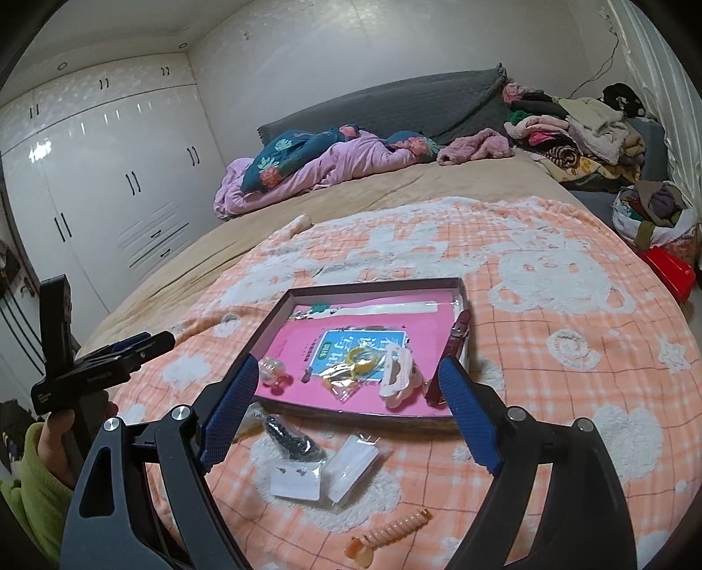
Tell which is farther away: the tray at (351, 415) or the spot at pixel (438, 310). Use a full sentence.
Looking at the tray at (351, 415) and the spot at pixel (438, 310), the one further back is the spot at pixel (438, 310).
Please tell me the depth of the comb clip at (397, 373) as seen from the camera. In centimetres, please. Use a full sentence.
The comb clip at (397, 373) is at a depth of 28.2 cm.
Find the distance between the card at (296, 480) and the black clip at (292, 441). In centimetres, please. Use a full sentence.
The distance of the card at (296, 480) from the black clip at (292, 441) is about 4.5 cm.
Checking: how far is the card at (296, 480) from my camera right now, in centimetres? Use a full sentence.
From where the picture was taken, the card at (296, 480) is about 21.3 cm away.
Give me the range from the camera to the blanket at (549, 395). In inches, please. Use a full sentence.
The blanket at (549, 395) has a depth from the camera of 8.2 in.
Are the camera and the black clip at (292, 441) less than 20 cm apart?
Nope.
